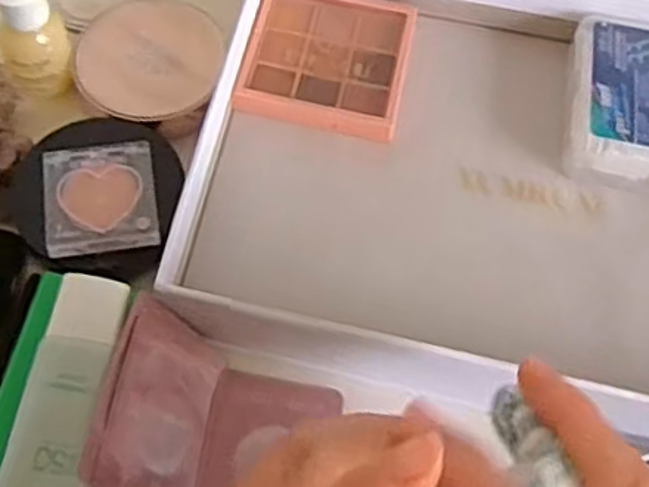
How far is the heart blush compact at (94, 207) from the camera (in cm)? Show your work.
Opposite edges: (42, 207), (156, 193)
Physical size ≈ 4.8 cm
Size in pixels = sqrt((156 - 42)^2 + (207 - 193)^2) = 115 px
Focal length ≈ 860 px
Distance = focal length * physical size / size in pixels = 860 * 4.8 / 115 = 35.9 cm
